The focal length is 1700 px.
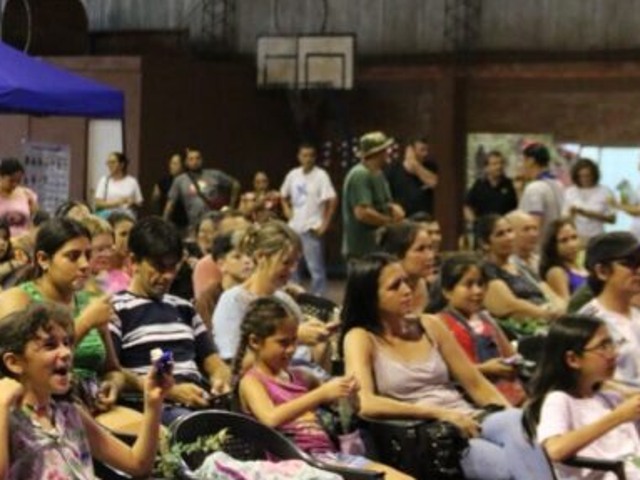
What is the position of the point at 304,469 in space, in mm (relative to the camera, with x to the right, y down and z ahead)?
(-43, 659, 4893)

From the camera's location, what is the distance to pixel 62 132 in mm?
22595

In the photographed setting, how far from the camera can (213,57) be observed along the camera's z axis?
75.1 ft

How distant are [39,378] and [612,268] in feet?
9.56

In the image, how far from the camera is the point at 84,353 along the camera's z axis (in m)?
5.76

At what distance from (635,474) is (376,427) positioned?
937mm

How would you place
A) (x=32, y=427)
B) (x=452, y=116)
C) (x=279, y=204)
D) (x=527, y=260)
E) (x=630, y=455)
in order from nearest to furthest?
(x=32, y=427) → (x=630, y=455) → (x=527, y=260) → (x=279, y=204) → (x=452, y=116)

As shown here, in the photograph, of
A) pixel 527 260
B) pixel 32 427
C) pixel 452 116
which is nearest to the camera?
pixel 32 427

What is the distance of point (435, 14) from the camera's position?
68.8 ft

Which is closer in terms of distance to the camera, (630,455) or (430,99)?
(630,455)

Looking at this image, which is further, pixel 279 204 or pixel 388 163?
pixel 388 163

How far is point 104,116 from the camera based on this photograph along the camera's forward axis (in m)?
14.7

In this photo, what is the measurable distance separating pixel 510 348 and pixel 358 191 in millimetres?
5622

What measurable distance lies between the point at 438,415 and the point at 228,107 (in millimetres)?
16545

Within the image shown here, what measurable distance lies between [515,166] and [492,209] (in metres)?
5.59

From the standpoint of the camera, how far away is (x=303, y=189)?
1610 centimetres

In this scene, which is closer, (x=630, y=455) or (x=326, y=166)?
(x=630, y=455)

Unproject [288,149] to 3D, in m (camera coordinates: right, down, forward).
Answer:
(-0.43, -1.21, 22.88)

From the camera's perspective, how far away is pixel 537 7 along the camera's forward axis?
20.1 metres

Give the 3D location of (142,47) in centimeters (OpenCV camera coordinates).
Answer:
(-241, -262, 2324)

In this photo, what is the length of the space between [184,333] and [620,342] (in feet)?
5.56

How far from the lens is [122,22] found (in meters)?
23.8

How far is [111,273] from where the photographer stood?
7.81m
